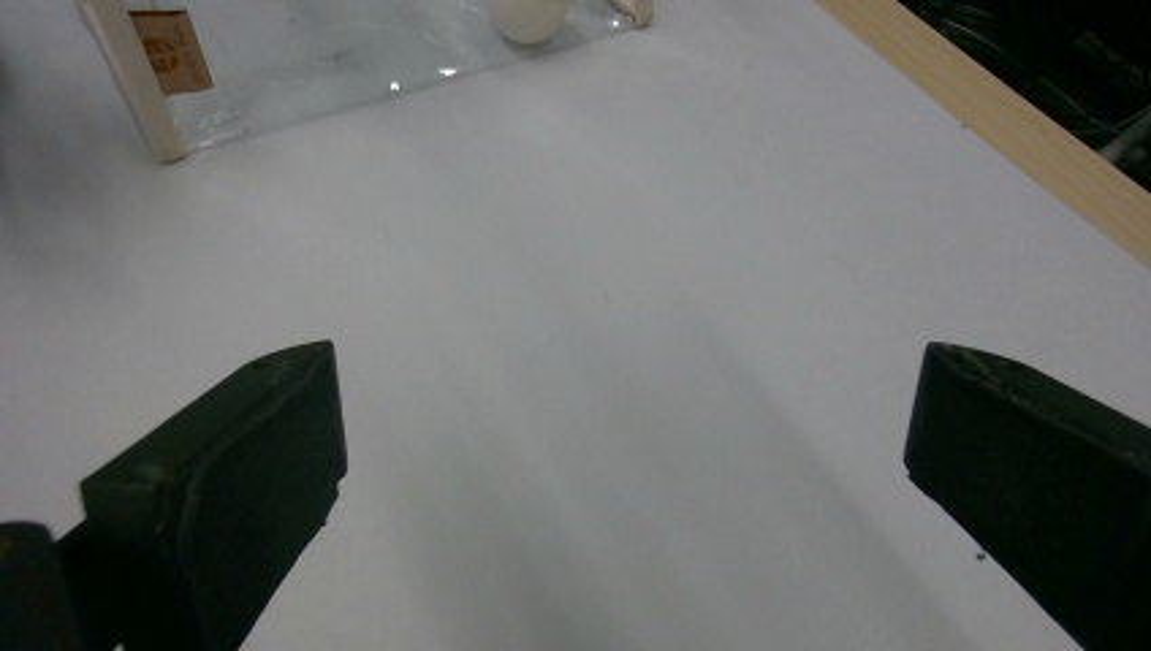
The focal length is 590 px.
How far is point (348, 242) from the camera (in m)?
0.230
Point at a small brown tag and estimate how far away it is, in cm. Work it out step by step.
Position in the image: (172, 50)
Endpoints: (149, 58), (197, 39)
Apparent size = sqrt((197 - 149)^2 + (58 - 39)^2) = 52 px
Physical size: about 1.8 cm
Distance = focal length * physical size / apparent size = 590 * 1.8 / 52 = 20.4 cm
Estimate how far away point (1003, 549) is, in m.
0.075
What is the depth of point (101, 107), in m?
0.250
